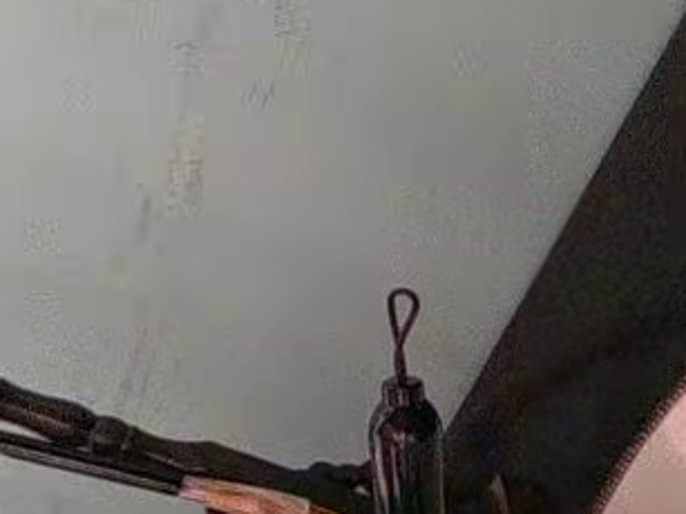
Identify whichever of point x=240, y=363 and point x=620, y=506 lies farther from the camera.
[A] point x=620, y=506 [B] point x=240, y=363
B
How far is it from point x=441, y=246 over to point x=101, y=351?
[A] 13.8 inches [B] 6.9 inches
B
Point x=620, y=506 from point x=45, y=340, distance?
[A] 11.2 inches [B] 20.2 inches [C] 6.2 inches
A
